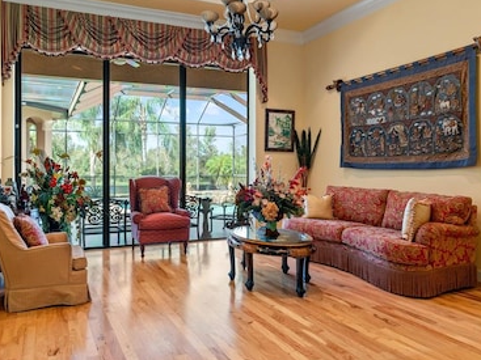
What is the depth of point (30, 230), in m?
3.646
